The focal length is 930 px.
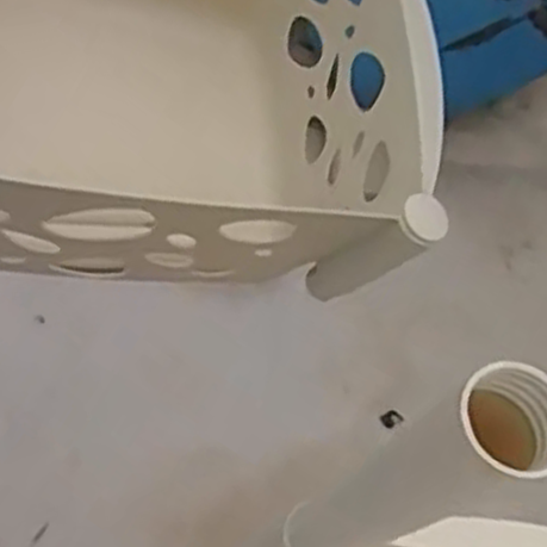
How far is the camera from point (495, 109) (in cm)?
170.4

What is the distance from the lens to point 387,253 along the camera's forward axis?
0.621m

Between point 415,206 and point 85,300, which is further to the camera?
point 85,300

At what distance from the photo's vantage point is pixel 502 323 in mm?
1526

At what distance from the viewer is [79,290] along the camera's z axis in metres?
1.418

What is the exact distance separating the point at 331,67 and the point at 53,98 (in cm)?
26.3

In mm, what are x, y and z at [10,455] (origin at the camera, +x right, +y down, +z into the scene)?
(-374, 260, 1284)

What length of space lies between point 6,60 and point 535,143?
3.739ft

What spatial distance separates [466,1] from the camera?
4.156 feet

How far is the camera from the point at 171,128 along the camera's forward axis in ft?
2.721

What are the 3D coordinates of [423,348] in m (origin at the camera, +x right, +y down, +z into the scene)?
(0.225, 0.115, 1.474)

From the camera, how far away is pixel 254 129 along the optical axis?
79.0 cm

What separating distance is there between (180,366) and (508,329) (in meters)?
0.522

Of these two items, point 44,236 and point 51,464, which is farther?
point 51,464

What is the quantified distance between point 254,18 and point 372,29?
0.421 feet

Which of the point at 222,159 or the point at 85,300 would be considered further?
the point at 85,300

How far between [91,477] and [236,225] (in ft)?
2.746

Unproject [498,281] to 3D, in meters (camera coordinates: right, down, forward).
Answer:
(0.360, 0.013, 1.581)

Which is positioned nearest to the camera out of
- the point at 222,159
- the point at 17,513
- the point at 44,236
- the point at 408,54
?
the point at 44,236

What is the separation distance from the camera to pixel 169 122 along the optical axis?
831 millimetres

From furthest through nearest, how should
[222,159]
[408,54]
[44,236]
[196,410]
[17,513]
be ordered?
[196,410] > [17,513] > [222,159] > [408,54] > [44,236]

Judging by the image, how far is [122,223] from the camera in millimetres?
535

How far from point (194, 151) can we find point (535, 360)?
33.67 inches
